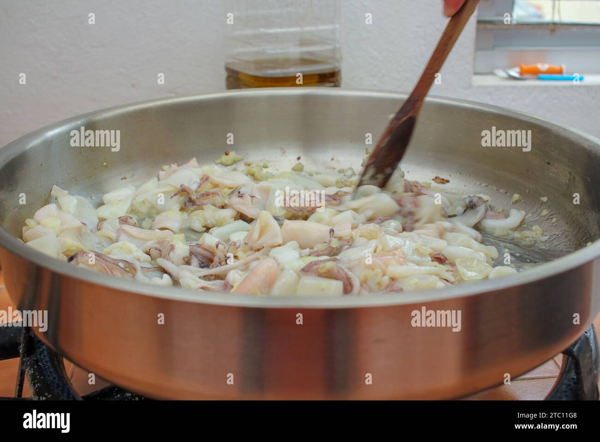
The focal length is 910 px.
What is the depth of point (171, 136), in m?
0.990
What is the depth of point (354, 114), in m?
1.006
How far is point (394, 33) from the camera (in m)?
1.247
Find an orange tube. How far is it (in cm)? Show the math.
Pixel: (541, 69)
Endpoints: (521, 69), (564, 68)
Size in the image = √((564 − 521)² + (69 − 68)²) = 43 px
Physical size ≈ 6.4 cm
Depth = focal length × physical size ÷ size in the image = 910 × 6.4 ÷ 43 = 135.4 cm
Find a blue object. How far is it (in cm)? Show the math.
Pixel: (559, 77)
Endpoints: (537, 76), (582, 77)
Size in the image = √((582 − 537)² + (77 − 76)²) = 45 px
Physical size ≈ 6.6 cm
Depth = focal length × physical size ÷ size in the image = 910 × 6.6 ÷ 45 = 133.5 cm
